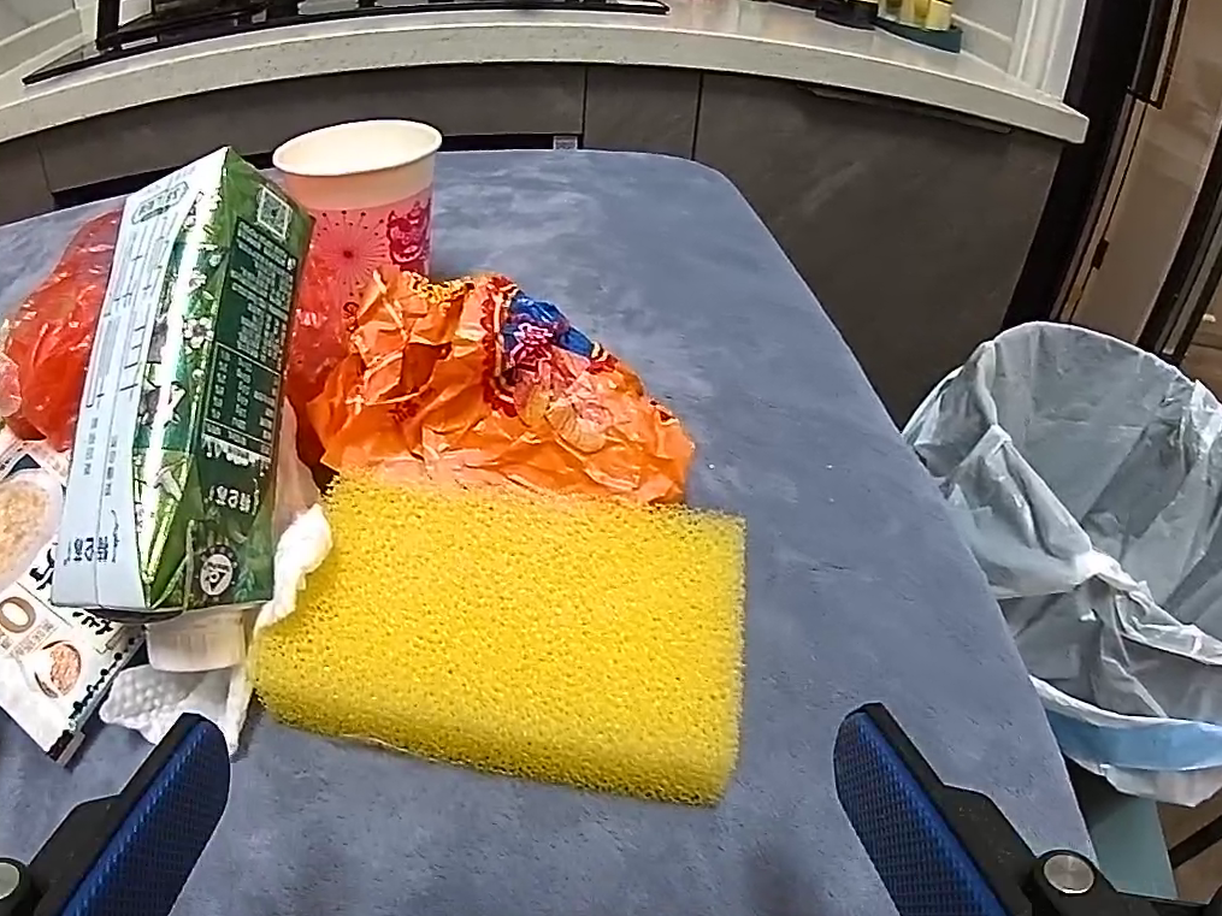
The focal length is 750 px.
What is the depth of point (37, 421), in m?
0.219
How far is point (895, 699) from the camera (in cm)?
19.5
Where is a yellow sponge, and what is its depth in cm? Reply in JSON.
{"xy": [486, 630], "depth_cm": 17.9}
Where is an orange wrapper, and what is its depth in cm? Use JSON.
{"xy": [426, 396], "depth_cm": 22.6}
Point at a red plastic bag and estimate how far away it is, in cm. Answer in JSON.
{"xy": [52, 331], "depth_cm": 21.3}
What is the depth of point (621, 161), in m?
0.480
